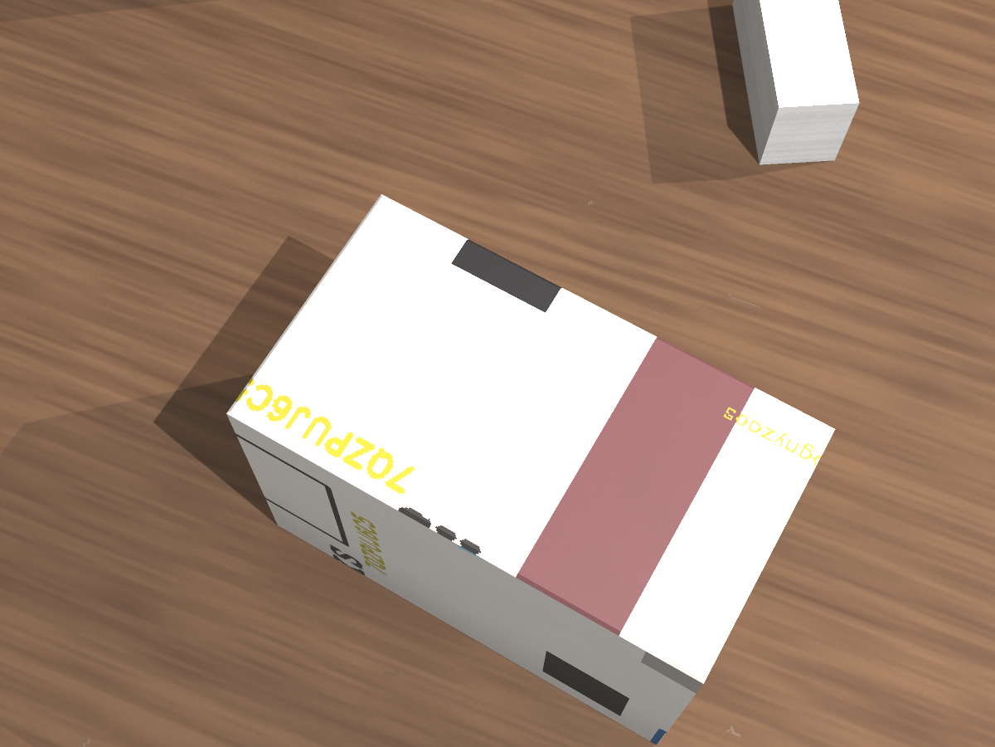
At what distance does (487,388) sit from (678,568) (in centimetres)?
5.6

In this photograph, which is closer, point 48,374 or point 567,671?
point 567,671

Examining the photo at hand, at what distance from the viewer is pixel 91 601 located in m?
0.37

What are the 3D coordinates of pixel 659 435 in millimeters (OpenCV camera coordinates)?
(35, 13, 299)

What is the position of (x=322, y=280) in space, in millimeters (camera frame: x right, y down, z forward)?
(-39, -21, 314)

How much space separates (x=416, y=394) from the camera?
0.993 ft

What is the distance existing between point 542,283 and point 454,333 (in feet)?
0.08

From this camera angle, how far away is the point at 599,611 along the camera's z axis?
0.28 meters

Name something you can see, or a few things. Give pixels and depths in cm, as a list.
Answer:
- box (524,464): 29.7 cm

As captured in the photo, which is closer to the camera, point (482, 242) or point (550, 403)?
point (550, 403)

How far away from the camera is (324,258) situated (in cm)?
40.9

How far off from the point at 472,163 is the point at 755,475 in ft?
0.54

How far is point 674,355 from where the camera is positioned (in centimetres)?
30.7

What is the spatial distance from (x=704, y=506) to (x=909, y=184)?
0.567ft

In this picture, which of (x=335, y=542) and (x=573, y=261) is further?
(x=573, y=261)

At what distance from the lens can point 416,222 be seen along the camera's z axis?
31.9cm

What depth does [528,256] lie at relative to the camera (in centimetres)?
41.0

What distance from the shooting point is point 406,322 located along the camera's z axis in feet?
1.01
